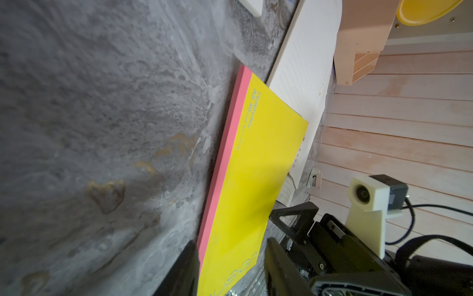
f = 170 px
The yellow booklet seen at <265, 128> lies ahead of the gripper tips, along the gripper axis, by 8.9 cm.
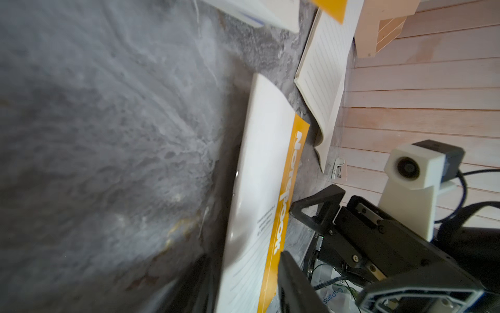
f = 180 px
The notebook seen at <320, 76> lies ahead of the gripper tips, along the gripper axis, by 14.6 cm.
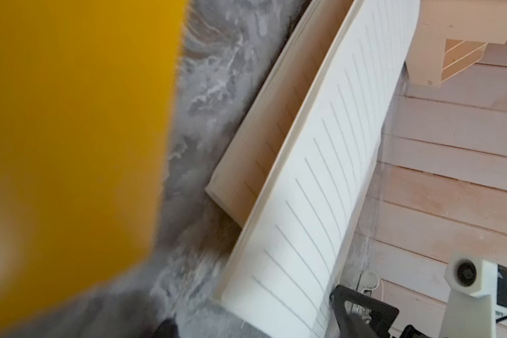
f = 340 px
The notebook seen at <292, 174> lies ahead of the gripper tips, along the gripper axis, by 3.1 cm.
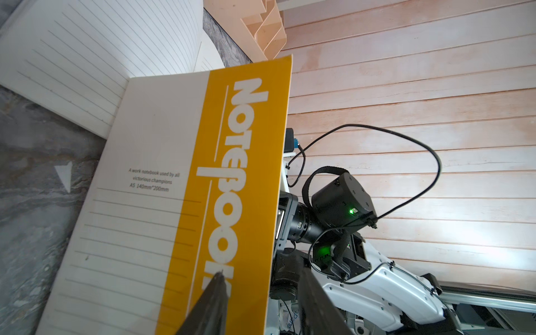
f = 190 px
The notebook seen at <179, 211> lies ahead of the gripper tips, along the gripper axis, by 3.0 cm.
